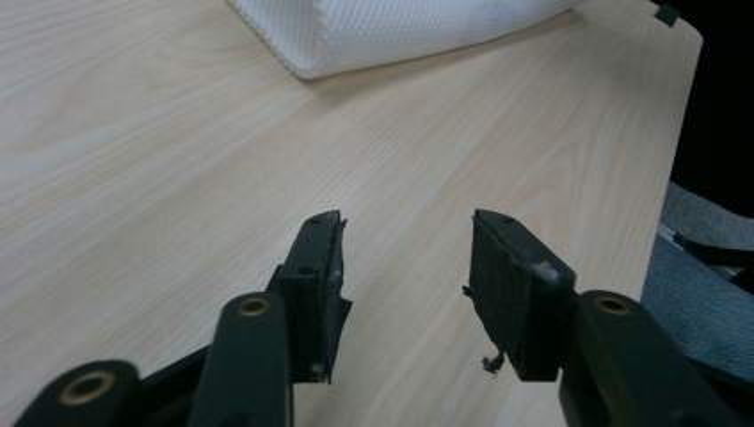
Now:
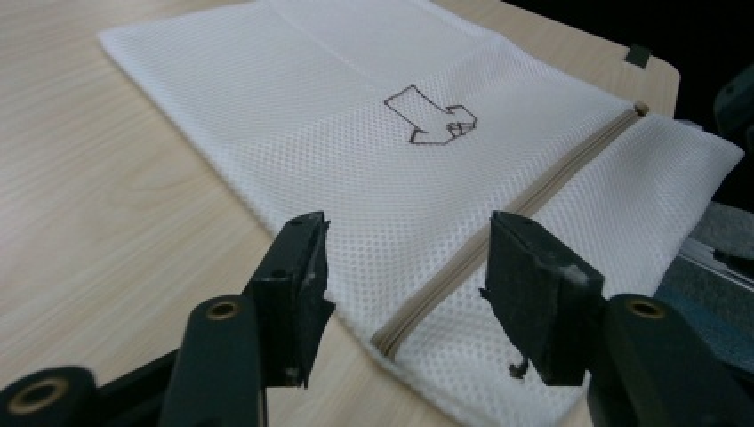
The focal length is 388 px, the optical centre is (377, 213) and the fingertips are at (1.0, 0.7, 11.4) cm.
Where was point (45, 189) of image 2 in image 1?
[88, 31]
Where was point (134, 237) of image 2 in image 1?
[187, 92]
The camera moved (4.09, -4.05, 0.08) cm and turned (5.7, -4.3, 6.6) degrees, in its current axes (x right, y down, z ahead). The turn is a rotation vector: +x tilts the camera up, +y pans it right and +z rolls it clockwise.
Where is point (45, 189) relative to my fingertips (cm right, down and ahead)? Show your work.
Match in image 1: (88, 31)
Lens distortion: small
Corrected for the turn = (88, 31) rotated by (-5.7, 4.3, -6.6) degrees = (125, 113)
Shift in x = 125 − 45 = 80 px
Pixels from centre = 125 − 377 = -252 px
Depth = (focal length × move right − pixels from centre × move ahead) / shift = (388 × 4.09 − (-252) × 0.08) / 80 = (1586.92 − (-20.16)) / 80 = 1607.08 / 80 = 20.1 cm
Right of the camera ≈ -17.4 cm
Down from the camera ≈ -1.3 cm
Offset = (right, down, depth) − fingertips = (-17.4, -1.3, 20.1) − (1.0, 0.7, 11.4) = (-18.4, -2.0, 8.7) cm
Between the fingers? no
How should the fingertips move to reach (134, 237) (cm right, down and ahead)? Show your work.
Match in image 1: (187, 92)
Lens distortion: small
Corrected for the turn = (187, 92) rotated by (-5.7, 4.3, -6.6) degrees = (216, 156)
Shift in x = 216 − 134 = 82 px
Pixels from centre = 216 − 377 = -161 px
Depth = (focal length × move right − pixels from centre × move ahead) / shift = (388 × 4.09 − (-161) × 0.08) / 82 = (1586.92 − (-12.88)) / 82 = 1599.8 / 82 = 19.5 cm
Right of the camera ≈ -12.4 cm
Down from the camera ≈ 1.2 cm
Offset = (right, down, depth) − fingertips = (-12.4, 1.2, 19.5) − (1.0, 0.7, 11.4) = (-13.4, 0.5, 8.1) cm
Between the fingers? no
